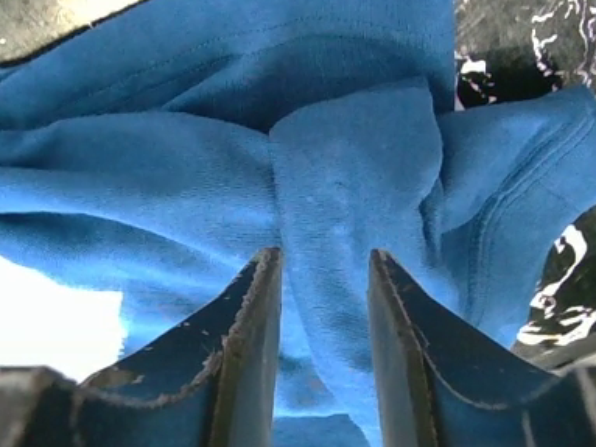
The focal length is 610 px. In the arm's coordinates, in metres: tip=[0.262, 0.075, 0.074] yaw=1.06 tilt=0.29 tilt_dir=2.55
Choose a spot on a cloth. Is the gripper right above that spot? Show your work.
Cloth: at (266, 105)
Where the gripper would land: (321, 216)
Gap right in the image: about -0.016 m
Gap up in the image: about 0.015 m
Image right, in the arm's axes = (cos(yaw), sin(yaw)) = (cos(1.06), sin(1.06)) = (0.489, 0.872)
Image up, in the arm's axes = (-sin(yaw), cos(yaw)) = (-0.872, 0.489)
Move = gap right * image right + gap up * image up = -0.016 * (0.489, 0.872) + 0.015 * (-0.872, 0.489) = (-0.021, -0.007) m
Target = tip + move = (0.262, 0.075) + (-0.021, -0.007) = (0.241, 0.068) m
Distance to move = sqrt((-0.021)^2 + (-0.007)^2) = 0.022 m
Lined up (within 0.02 m)? 0.022 >= 0.02, so no
